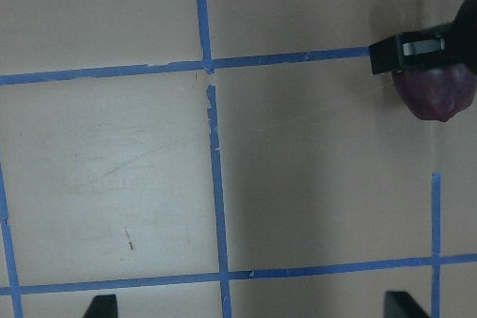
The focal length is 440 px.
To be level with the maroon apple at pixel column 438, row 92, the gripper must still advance 25.5 cm.
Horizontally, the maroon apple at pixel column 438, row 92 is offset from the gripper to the right.
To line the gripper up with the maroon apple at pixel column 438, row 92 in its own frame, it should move 19.3 cm to the right and 7.8 cm up.
